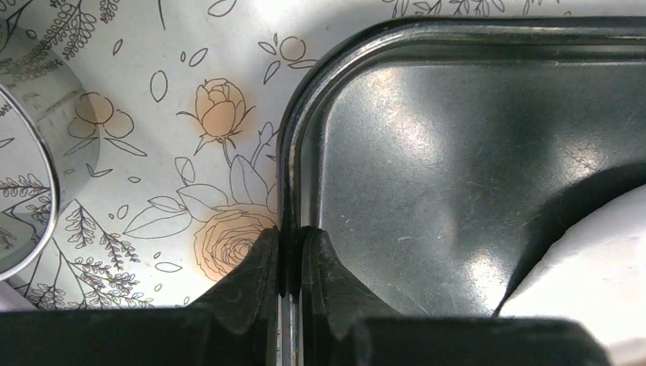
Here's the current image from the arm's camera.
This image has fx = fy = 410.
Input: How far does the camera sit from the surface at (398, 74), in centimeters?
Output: Estimated at 13.0 centimeters.
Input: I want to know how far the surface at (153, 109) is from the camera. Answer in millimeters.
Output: 125 millimeters or so.
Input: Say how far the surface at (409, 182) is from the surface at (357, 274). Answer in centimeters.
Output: It's about 4.5 centimeters.
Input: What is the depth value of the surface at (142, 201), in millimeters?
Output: It's 140 millimeters away.
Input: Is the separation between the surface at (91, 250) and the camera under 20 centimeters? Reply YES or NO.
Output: YES
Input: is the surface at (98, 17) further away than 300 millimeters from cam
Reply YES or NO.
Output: NO
